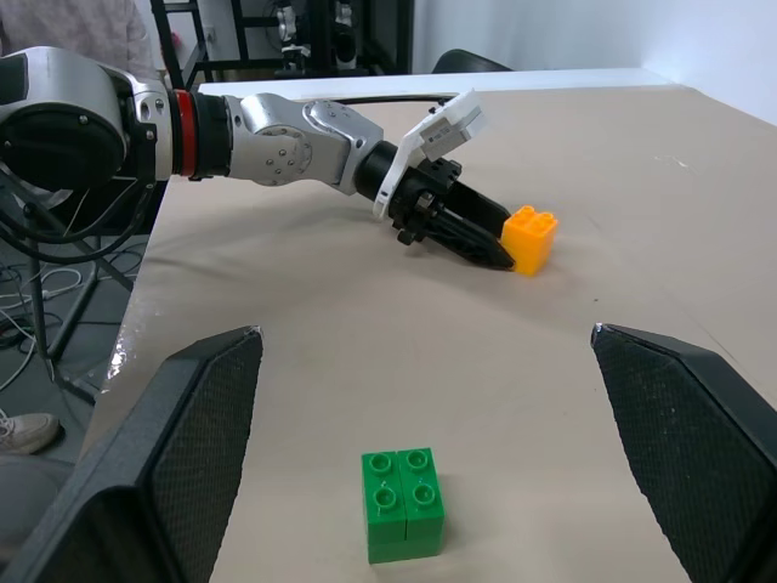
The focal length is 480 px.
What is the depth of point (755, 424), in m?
0.062
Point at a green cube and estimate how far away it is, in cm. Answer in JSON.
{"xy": [403, 502], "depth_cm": 19.6}
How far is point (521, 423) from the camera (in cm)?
26.4
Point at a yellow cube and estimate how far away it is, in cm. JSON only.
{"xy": [531, 241], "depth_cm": 34.7}
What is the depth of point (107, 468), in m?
0.058
